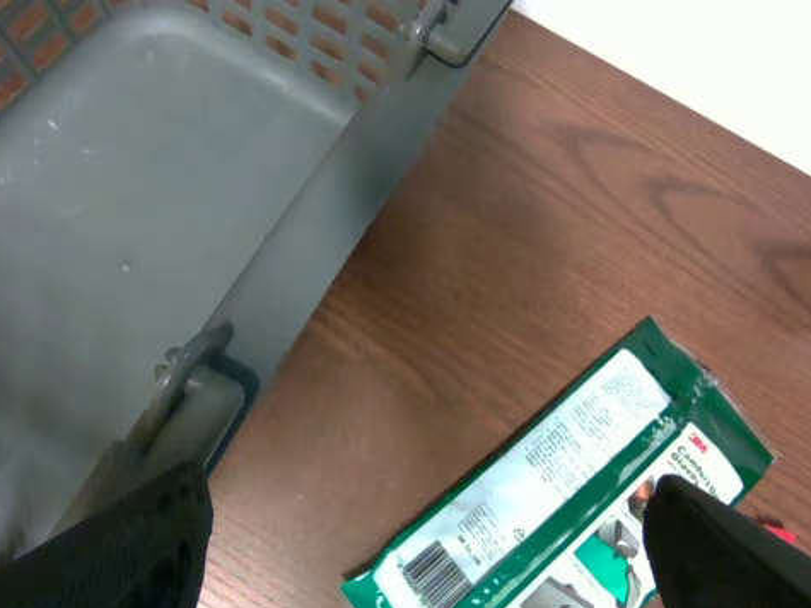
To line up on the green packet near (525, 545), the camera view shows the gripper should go down.
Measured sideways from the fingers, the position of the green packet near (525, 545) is 2.6in right.
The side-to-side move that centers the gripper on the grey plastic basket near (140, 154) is 7.7in left.
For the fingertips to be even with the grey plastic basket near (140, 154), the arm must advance 12.5in.
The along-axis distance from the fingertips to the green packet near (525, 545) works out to 7.2in.
